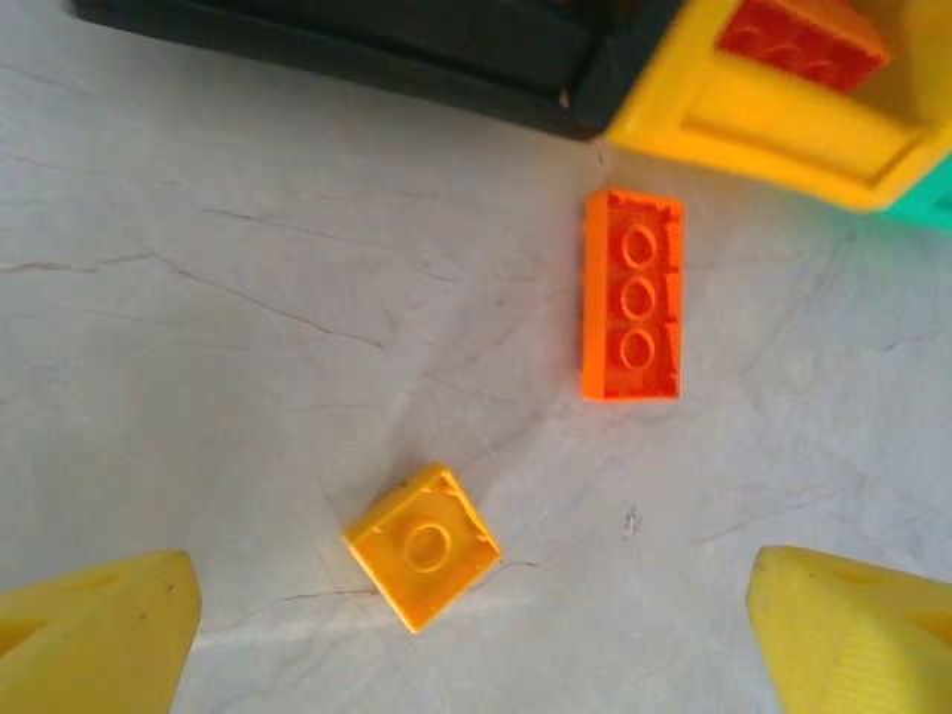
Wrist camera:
### Give the end-effector-frame move to the yellow bin at pixel 711,107, all three parts. A rough figure will do.
The fingertips will meet the yellow bin at pixel 711,107 after a gripper-frame move of 64 mm to the right, 65 mm up and 98 mm forward.

### Does the end effector need a leftward or rightward shift to align with the orange brick at pixel 632,229?
The orange brick at pixel 632,229 is positioned to the gripper's right.

